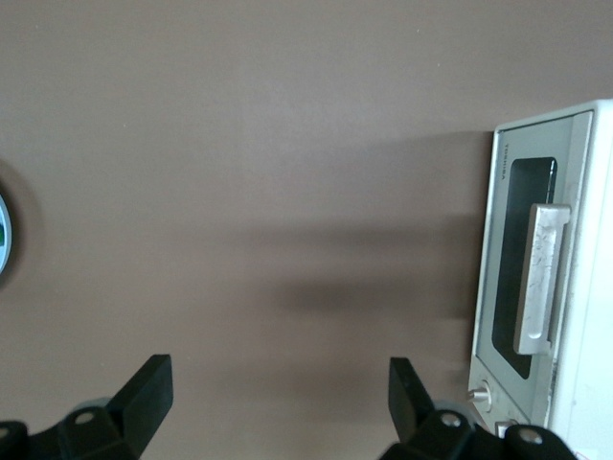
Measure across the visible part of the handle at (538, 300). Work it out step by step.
Real span ~ 13.2 cm
Edge pixels: (531, 353), (551, 204)
Span in the image = sqrt((551 - 531)**2 + (353 - 204)**2) = 150 px
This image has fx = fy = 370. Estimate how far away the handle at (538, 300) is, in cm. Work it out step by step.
Depth = focal length * real span / span in the image = 370 * 13.2 / 150 = 32.6 cm
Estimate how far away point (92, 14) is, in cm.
46.7
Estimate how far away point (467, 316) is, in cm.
52.0
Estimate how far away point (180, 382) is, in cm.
54.8
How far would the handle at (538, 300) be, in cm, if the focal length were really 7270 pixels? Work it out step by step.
Depth = focal length * real span / span in the image = 7270 * 13.2 / 150 = 639.8 cm
